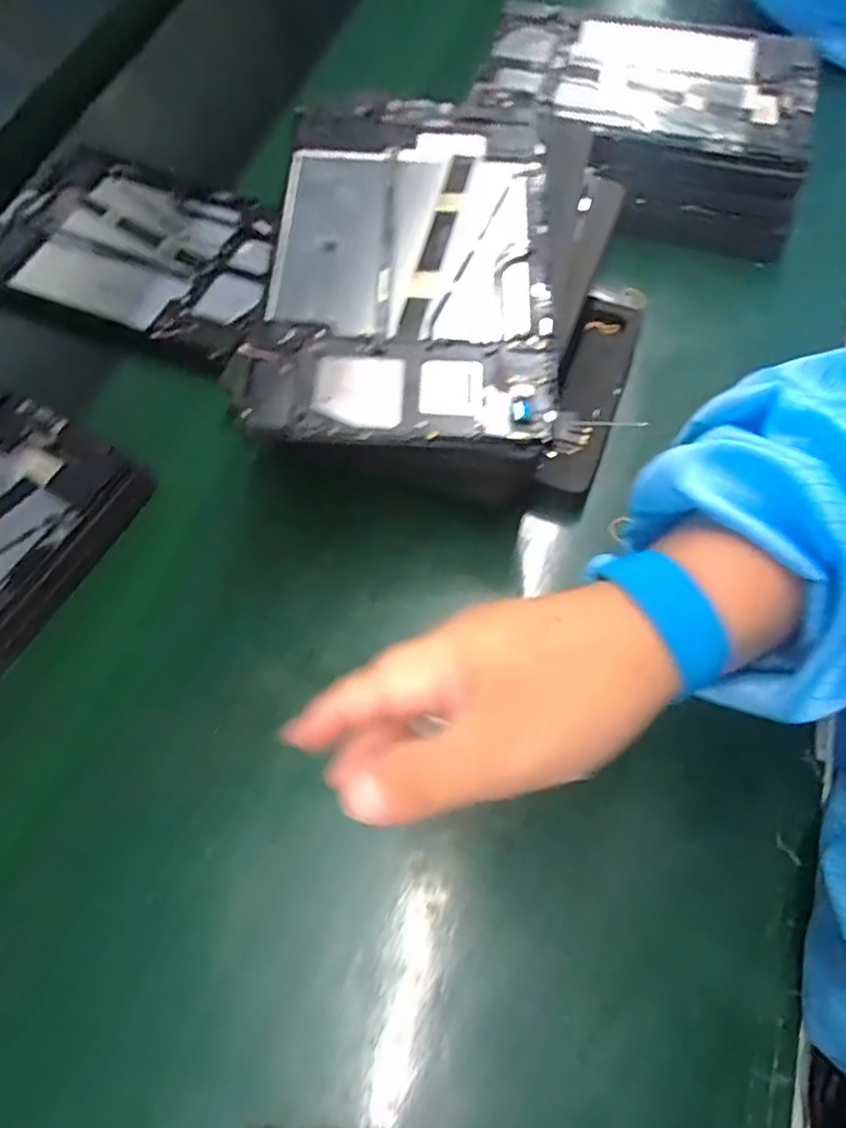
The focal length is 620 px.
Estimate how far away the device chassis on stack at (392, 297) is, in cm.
33.2
